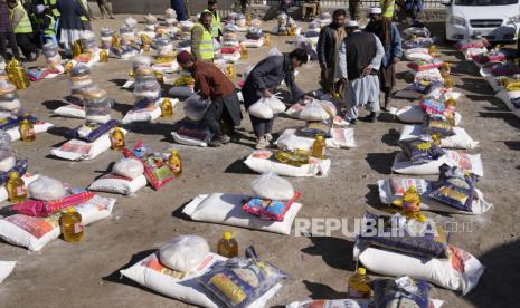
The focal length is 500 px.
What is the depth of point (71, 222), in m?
5.008
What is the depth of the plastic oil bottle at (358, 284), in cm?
399.2
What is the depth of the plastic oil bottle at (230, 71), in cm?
1041.4
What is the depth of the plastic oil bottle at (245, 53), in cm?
1188.7
